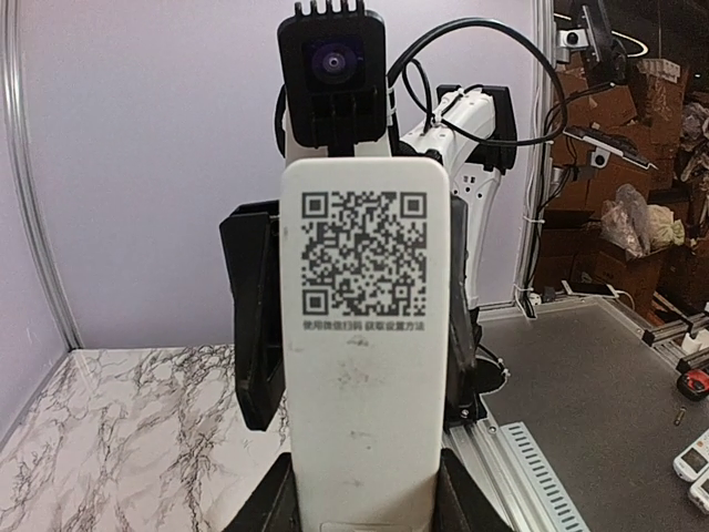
**Question:** Taking depth into account, what's the distance between the QR code seen at (365, 255) and the table seen at (598, 410)? Round it.
**Answer:** 23 in.

**Question:** Along the viewing direction, how far away is the QR code seen at (365, 255)? Round it.
**Answer:** 3 in.

**Question:** Camera distance of the table seen at (598, 410)? Round it.
**Answer:** 19 in.

**Question:** Range to the spot at (170, 325)? Round it.
**Answer:** 27 in.

**Question:** camera distance: the spot at (75, 447) less than the spot at (187, 195)? True or false?
**Answer:** True.

**Question:** What distance separates the spot at (75, 447) from the spot at (99, 183)? Round it.
**Answer:** 18 in.

